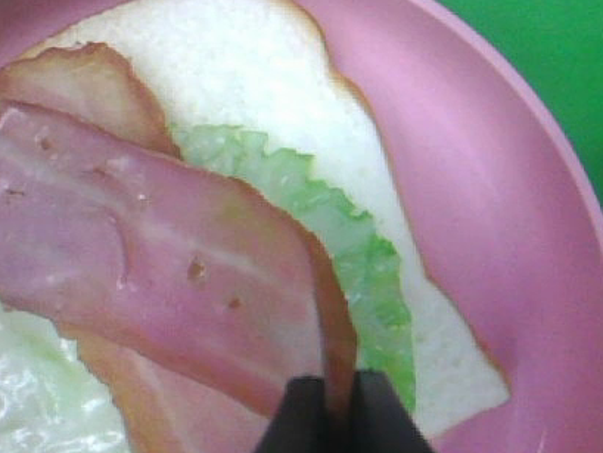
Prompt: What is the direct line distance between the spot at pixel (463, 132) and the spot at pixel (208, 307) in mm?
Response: 90 mm

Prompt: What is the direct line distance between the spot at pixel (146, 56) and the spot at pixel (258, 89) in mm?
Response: 28 mm

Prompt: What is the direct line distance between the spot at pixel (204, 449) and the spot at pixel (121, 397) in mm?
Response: 22 mm

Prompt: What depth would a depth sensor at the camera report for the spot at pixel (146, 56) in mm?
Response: 185 mm

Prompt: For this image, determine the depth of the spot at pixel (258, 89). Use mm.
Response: 186 mm

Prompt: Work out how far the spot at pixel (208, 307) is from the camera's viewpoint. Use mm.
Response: 139 mm

